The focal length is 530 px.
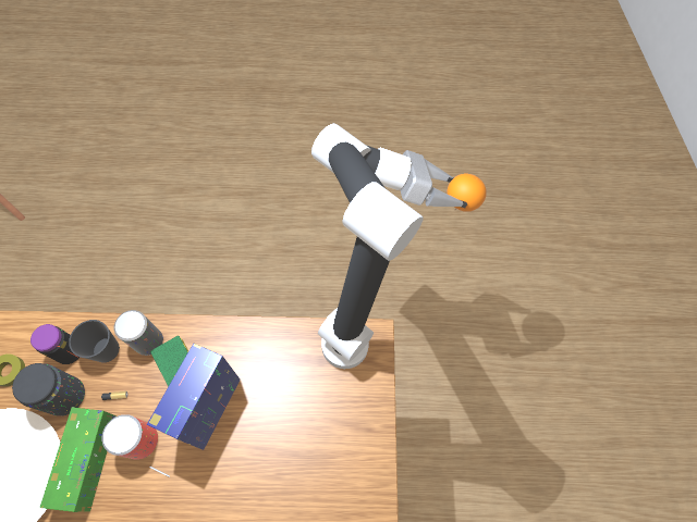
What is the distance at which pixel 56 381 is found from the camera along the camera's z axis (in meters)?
1.016

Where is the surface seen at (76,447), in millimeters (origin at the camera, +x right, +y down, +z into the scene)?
(-524, 360, 1017)

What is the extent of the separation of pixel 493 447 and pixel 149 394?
4.457 feet

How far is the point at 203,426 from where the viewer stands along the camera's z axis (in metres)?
1.021

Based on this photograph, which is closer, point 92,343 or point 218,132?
point 92,343

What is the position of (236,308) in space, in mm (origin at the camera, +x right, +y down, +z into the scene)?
(-463, 197, 2190)

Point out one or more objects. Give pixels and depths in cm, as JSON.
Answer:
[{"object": "can", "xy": [137, 332], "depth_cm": 106.6}, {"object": "cup", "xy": [93, 342], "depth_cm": 116.1}, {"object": "jar", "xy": [48, 389], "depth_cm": 100.1}]

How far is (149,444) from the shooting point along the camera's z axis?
3.440 feet

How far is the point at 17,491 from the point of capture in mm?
1046

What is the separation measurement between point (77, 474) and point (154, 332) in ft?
0.978

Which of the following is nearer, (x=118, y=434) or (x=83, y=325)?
(x=118, y=434)

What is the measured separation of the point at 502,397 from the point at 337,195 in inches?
44.33

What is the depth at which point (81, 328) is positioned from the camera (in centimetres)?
111.1

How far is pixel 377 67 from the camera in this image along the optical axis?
2763 millimetres

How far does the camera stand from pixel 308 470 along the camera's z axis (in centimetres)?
107.9

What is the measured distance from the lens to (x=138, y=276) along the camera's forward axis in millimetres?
2237

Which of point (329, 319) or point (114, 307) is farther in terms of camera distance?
point (114, 307)

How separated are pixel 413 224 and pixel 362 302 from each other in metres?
0.231
